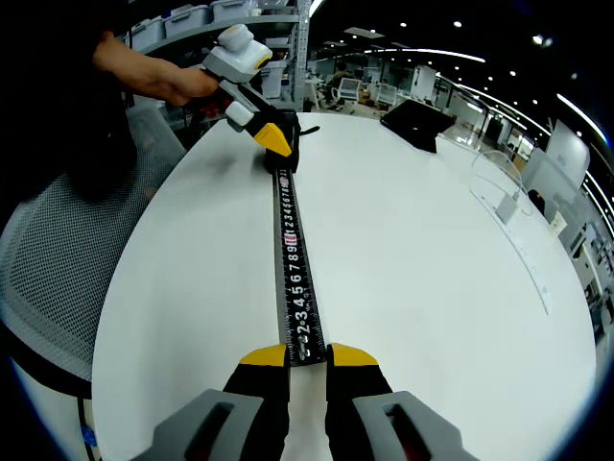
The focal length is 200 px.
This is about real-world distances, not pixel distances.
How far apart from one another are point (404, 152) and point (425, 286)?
1.146ft

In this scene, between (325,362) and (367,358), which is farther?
(325,362)

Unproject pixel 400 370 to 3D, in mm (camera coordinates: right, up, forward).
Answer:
(67, -92, 118)

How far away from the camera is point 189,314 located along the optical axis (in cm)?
13.3

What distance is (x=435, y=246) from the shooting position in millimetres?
201

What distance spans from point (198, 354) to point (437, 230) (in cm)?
28.2

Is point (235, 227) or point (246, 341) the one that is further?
point (235, 227)

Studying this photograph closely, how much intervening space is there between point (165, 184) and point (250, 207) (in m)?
0.173

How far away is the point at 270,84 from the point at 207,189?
1.086 meters

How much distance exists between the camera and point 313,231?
0.199 m

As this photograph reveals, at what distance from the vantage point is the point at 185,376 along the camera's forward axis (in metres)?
0.101

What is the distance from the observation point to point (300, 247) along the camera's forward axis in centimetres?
17.4

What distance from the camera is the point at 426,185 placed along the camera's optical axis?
293 millimetres

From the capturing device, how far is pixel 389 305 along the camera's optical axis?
0.152 m

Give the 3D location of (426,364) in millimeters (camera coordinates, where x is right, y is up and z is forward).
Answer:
(91, -93, 119)

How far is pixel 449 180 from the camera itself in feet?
1.087

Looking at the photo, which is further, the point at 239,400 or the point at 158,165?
the point at 158,165

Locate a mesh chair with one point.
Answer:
(58,288)
